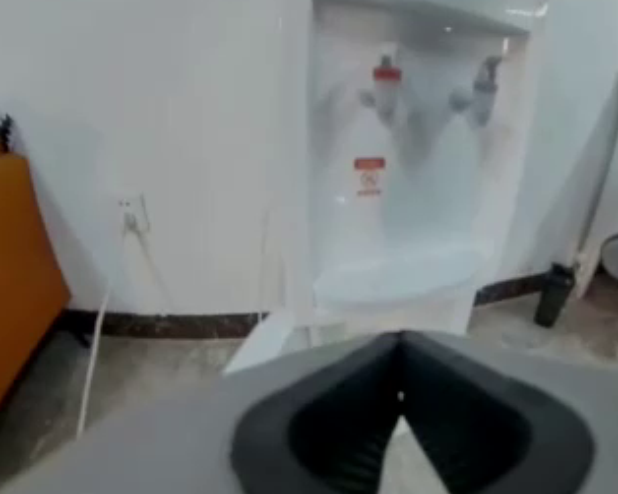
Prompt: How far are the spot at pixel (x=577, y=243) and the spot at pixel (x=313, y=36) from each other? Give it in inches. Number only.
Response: 45

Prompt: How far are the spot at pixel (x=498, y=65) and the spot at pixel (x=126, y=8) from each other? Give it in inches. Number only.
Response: 27

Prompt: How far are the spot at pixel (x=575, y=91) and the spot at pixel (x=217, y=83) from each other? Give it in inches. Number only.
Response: 37

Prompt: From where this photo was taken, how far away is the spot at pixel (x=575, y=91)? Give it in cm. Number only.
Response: 54

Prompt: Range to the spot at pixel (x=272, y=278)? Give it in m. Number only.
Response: 0.77

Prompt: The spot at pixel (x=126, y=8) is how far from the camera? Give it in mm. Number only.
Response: 459

